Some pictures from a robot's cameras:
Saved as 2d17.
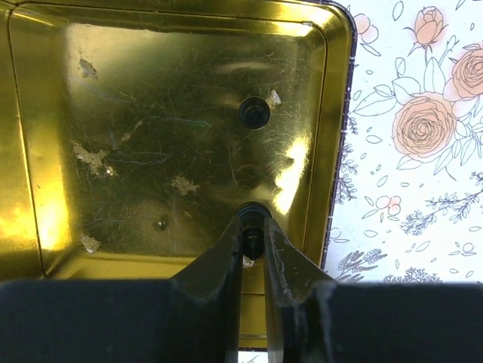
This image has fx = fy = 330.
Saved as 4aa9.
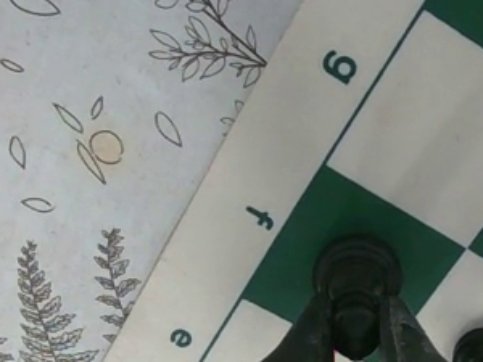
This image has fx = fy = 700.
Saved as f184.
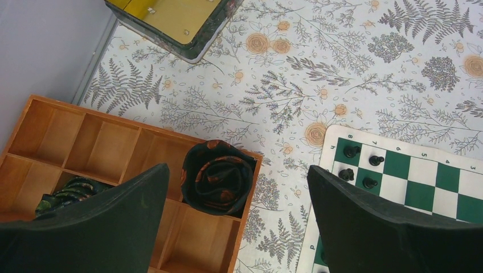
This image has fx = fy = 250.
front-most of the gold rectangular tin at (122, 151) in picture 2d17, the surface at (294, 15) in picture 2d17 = the surface at (294, 15) in picture 2d17
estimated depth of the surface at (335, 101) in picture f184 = 15.2 inches
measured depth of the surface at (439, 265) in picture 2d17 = 8.6 inches
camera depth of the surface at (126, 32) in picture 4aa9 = 5.8 inches
